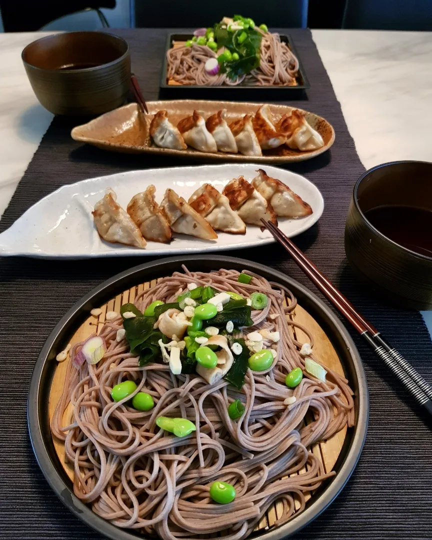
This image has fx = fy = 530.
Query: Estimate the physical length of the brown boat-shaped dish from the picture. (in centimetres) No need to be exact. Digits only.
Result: 31
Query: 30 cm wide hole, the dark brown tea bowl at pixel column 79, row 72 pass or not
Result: yes
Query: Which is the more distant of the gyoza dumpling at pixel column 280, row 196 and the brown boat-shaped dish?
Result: brown boat-shaped dish
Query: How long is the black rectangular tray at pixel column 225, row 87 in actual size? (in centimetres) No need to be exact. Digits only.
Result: 19
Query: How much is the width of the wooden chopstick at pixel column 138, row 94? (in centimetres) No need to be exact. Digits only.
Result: 1
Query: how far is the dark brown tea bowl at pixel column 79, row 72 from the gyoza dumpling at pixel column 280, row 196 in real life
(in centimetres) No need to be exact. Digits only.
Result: 27
